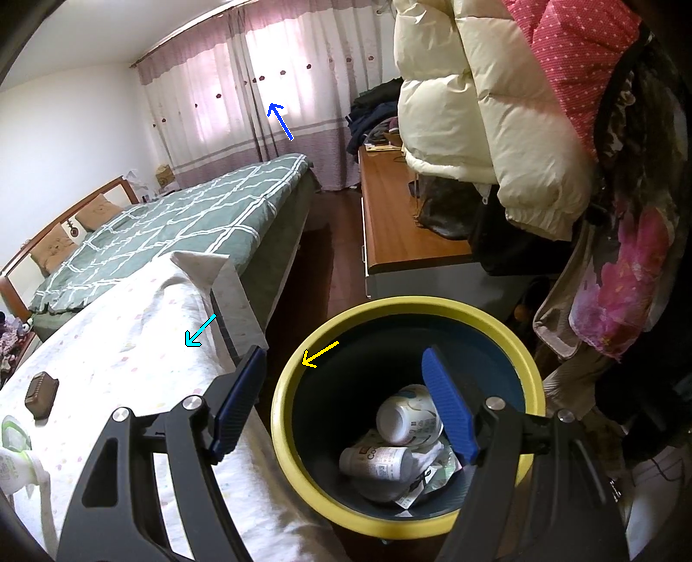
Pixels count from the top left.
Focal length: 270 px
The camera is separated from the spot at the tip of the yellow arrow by 24.2 centimeters.
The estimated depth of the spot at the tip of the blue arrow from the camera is 226.6 centimeters.
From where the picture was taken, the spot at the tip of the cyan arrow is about 21.5 centimeters away.
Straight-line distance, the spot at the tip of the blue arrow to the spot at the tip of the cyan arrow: 288.1 centimeters.
